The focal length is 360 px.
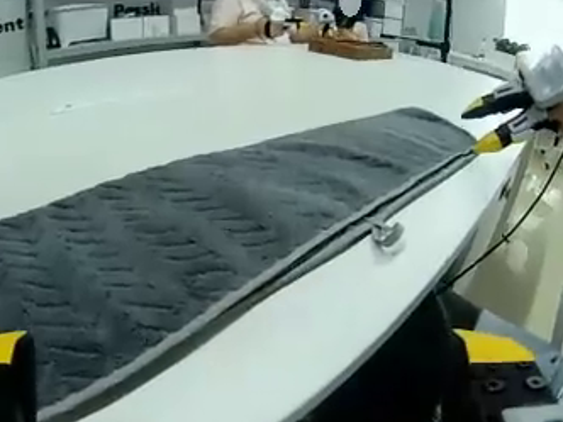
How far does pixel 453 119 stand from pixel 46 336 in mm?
728

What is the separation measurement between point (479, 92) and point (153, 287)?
3.929ft

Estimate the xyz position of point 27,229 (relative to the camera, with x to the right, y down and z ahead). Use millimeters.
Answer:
(-191, 18, 223)

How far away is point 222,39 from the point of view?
1.55m

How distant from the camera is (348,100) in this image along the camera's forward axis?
0.67m

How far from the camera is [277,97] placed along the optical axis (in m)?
0.65

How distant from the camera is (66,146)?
38.8cm

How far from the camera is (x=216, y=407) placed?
5.94 inches

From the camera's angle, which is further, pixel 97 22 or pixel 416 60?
pixel 97 22

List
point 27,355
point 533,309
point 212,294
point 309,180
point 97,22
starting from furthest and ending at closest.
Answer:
1. point 97,22
2. point 533,309
3. point 309,180
4. point 212,294
5. point 27,355

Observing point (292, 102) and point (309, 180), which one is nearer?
point (309, 180)

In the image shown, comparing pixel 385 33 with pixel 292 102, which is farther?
pixel 385 33

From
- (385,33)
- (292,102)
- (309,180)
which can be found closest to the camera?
(309,180)

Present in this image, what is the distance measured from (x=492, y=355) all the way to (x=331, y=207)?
8.54 inches

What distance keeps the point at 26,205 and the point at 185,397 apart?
0.781 ft

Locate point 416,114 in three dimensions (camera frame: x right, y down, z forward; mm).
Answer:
(244, -166, 591)

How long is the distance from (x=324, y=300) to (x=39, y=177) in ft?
1.02

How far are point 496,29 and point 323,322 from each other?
6.28 metres

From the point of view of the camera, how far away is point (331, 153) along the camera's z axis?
1.321 feet

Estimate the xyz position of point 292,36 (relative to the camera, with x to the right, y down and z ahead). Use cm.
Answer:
(6.9, -82.5, 156.1)

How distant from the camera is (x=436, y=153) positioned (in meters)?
0.44

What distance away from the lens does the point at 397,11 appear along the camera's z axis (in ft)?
13.97

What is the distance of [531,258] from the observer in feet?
5.86
